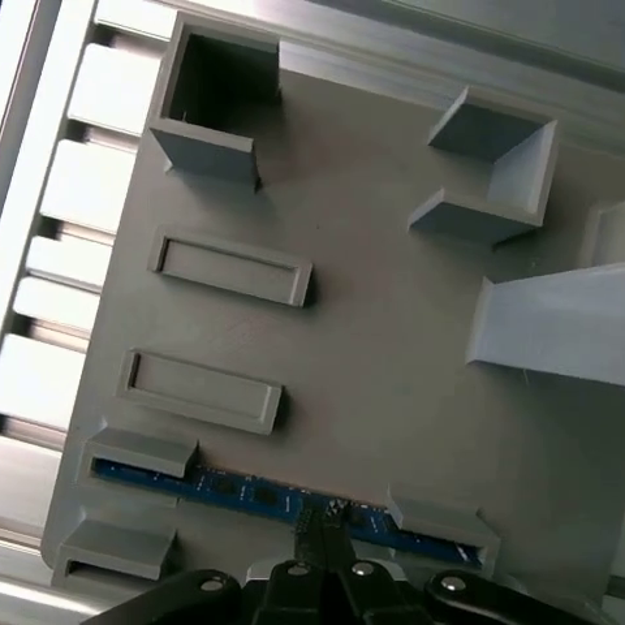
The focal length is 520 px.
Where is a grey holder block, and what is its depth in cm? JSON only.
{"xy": [179, 387], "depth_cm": 18.7}
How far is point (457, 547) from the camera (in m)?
0.177
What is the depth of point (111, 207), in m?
0.202
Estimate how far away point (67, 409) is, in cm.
20.2
